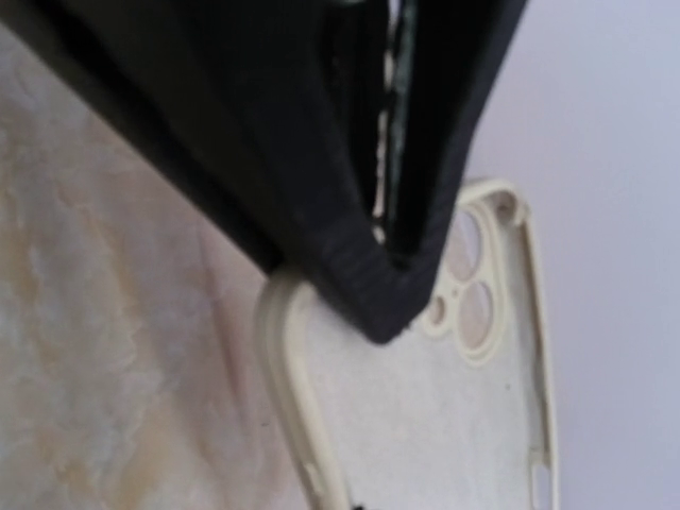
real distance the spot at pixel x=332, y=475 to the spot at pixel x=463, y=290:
0.054 m
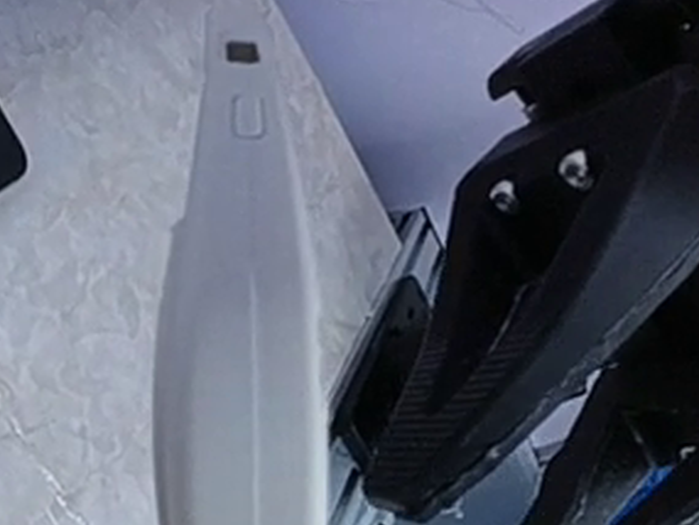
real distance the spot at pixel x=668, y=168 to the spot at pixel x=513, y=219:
0.038 m
